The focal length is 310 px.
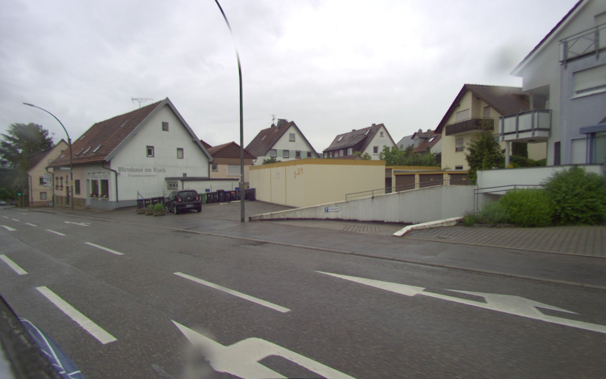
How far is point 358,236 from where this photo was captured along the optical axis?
30.1ft

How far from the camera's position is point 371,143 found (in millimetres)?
48582

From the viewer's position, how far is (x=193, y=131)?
32.9 metres

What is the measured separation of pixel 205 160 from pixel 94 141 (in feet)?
44.9

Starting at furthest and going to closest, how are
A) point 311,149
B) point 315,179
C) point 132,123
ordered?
1. point 311,149
2. point 132,123
3. point 315,179

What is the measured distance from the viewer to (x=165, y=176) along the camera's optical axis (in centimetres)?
3158

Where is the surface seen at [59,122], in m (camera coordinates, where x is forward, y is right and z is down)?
(31.37, -23.74, -6.42)

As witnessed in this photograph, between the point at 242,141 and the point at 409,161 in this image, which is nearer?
the point at 242,141

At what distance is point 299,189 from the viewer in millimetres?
19374

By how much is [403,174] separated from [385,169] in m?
8.32

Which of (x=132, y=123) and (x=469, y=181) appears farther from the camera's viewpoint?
(x=132, y=123)

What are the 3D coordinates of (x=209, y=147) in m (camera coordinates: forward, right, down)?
(42.27, -11.88, -5.31)

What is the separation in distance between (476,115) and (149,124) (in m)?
31.8

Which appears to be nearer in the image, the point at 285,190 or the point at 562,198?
the point at 562,198

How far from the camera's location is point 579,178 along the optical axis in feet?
36.2

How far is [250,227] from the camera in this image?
12.3 metres

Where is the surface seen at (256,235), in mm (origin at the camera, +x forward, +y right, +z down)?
(10550, -1406, 1529)

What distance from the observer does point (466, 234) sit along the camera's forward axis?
9.17m

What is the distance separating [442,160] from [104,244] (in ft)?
111

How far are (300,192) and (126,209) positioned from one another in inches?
710

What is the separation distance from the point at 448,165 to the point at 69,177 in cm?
4262

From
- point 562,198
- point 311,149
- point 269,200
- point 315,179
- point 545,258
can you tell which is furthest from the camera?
point 311,149

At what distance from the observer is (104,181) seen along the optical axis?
1141 inches
